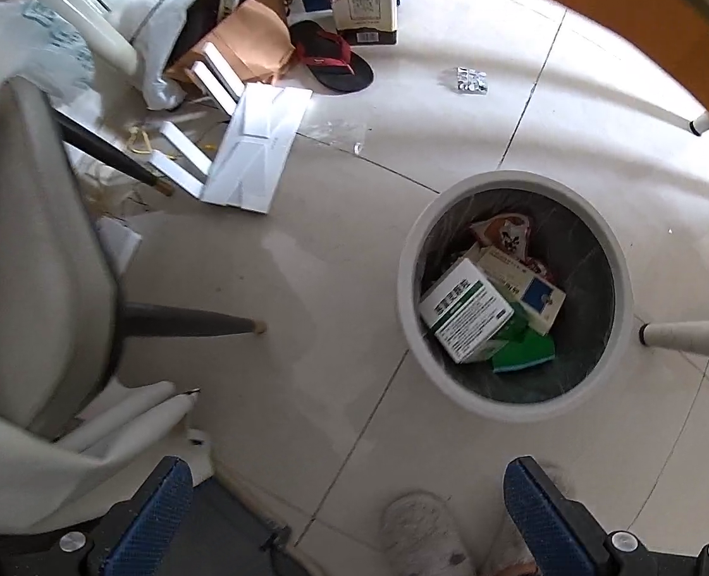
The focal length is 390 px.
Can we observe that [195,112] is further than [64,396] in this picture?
Yes

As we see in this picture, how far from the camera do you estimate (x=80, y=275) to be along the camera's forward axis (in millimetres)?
219

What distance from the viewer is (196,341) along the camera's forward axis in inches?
25.60

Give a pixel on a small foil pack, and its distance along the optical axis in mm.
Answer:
[472, 79], 660 mm

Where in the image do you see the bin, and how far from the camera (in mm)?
(515, 190), 383 mm

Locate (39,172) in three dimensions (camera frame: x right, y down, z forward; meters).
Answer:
(-0.248, -0.106, 0.226)

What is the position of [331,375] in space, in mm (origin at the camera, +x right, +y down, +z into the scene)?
(-37, 143, 622)

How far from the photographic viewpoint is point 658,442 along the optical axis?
1.794 ft

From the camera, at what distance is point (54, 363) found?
0.201m

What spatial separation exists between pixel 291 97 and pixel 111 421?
2.065 ft

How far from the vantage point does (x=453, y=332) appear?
1.237 ft

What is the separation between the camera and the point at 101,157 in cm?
48.3

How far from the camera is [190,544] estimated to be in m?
0.432

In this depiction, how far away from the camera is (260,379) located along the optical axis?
24.85 inches

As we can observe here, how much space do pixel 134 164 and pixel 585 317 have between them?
2.266 feet

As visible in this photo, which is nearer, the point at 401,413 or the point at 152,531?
the point at 152,531

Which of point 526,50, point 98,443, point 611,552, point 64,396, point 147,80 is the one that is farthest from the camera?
point 526,50

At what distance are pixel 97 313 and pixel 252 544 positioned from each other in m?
0.511

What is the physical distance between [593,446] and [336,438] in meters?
0.470
